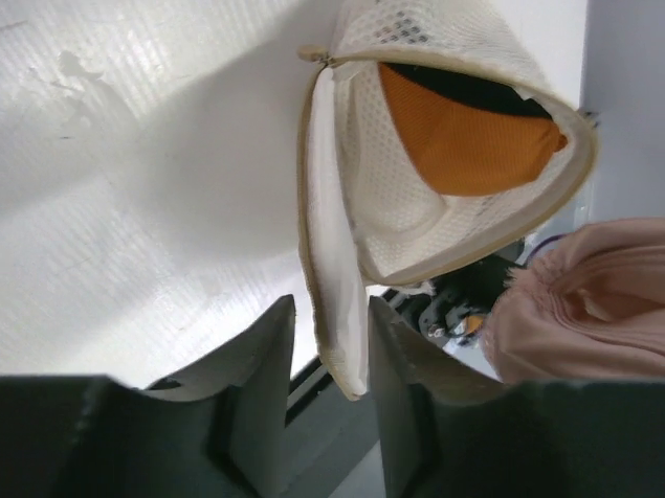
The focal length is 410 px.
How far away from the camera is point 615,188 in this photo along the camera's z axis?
0.598 m

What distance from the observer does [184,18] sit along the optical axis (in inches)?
7.68

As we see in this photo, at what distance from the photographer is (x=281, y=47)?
9.07 inches

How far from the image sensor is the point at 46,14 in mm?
164

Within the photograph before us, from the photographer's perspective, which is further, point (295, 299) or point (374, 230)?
point (295, 299)

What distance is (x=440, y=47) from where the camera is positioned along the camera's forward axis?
0.178 metres

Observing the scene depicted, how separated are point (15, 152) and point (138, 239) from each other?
0.064 metres

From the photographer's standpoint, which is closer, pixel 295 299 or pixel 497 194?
pixel 497 194

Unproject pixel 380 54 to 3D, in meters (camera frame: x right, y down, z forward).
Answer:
(0.021, -0.084, 0.177)

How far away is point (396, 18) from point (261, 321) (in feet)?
0.498

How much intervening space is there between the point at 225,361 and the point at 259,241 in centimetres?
18.0

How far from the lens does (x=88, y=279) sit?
0.204m

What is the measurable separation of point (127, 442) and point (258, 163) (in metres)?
0.221

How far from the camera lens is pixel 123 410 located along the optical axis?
1.34 inches

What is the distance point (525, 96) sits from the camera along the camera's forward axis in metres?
0.194

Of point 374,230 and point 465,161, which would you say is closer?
point 465,161

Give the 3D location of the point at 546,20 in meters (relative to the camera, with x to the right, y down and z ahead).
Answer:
(0.206, -0.220, 0.394)

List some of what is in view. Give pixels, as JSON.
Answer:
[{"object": "white mesh clamshell", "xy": [416, 222]}]
